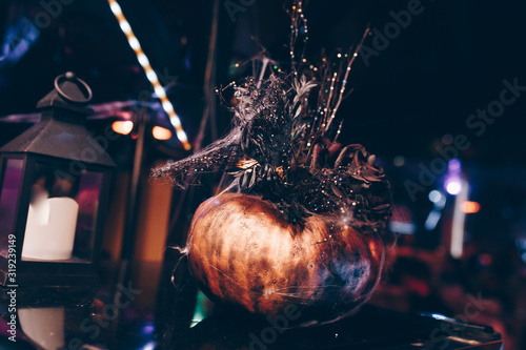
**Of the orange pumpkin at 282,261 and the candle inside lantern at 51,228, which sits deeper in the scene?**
The candle inside lantern

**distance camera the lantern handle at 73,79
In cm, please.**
77.2 cm

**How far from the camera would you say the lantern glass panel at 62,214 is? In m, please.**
0.744 m

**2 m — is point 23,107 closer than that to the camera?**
Yes

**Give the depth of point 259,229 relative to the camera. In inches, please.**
23.3 in

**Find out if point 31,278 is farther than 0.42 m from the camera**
Yes

